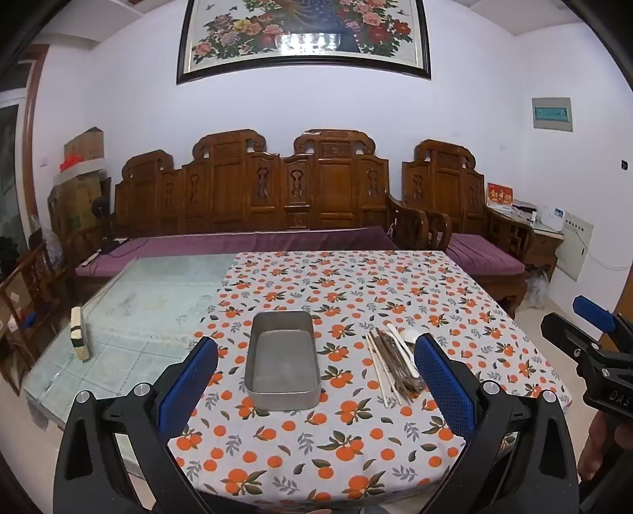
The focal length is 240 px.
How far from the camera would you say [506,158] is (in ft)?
4.489

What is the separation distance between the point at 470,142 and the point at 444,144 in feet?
0.838

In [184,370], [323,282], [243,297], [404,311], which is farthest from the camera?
[323,282]

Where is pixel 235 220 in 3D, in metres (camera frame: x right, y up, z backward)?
(-0.525, 0.319, -1.500)

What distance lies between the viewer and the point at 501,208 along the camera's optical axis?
4.752 feet

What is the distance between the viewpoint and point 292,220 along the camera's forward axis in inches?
59.39

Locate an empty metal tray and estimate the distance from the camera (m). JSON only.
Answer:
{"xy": [283, 359], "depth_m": 0.450}

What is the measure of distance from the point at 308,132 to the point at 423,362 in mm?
1569

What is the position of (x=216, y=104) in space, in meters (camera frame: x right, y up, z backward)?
(-0.673, 1.114, -1.270)

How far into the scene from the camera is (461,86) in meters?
1.186

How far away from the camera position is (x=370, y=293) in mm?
663

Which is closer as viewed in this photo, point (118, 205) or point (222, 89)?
point (222, 89)

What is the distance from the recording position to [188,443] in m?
0.268

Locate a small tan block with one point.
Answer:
(79, 334)

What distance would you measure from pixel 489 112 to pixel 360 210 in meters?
1.408

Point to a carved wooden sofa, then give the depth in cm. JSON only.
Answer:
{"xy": [277, 197], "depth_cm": 148.2}

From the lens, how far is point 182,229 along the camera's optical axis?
4.937ft

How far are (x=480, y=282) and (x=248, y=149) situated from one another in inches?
62.29

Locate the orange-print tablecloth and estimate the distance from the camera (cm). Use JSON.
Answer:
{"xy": [356, 284], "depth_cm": 70.6}

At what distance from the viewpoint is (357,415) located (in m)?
0.338

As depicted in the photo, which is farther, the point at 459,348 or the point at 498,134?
the point at 498,134
